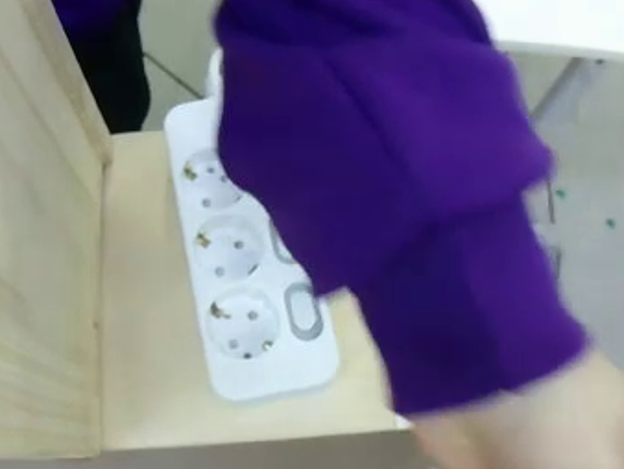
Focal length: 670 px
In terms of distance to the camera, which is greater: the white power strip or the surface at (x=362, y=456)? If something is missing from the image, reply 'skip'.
The surface at (x=362, y=456).
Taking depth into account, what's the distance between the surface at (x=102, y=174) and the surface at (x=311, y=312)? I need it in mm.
162 mm.
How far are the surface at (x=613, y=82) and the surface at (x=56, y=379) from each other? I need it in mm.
1723 mm.
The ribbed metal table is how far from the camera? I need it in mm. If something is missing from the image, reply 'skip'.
skip
